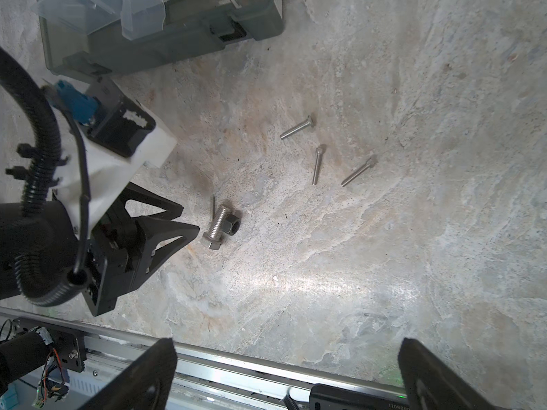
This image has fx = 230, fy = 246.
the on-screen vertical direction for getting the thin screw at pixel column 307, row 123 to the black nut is down
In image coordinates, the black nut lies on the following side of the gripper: left.
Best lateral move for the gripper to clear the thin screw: left.
